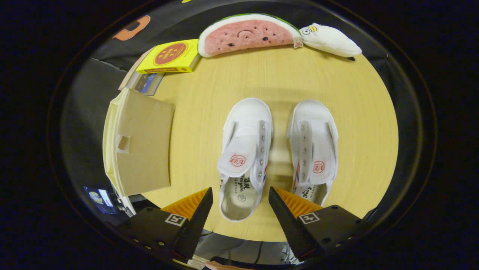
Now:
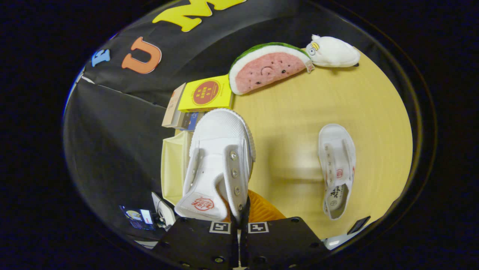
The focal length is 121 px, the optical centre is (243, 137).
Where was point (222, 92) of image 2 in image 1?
[187, 53]
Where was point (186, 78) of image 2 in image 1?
[159, 42]
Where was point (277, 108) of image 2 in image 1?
[244, 75]
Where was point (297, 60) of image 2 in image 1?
[285, 32]
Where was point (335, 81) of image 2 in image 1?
[324, 65]
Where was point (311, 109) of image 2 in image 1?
[287, 82]
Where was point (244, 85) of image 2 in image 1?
[213, 45]
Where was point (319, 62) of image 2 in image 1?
[311, 42]
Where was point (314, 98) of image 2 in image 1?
[294, 72]
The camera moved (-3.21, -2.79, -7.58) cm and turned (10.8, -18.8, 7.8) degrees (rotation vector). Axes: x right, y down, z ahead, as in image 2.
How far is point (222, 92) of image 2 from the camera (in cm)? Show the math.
Match in image 1: (187, 53)
Lens distortion: too large to triangulate
Estimated depth: about 43.8 cm
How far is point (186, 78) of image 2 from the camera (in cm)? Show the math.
Match in image 1: (159, 42)
Lens distortion: too large to triangulate
Estimated depth: about 63.2 cm
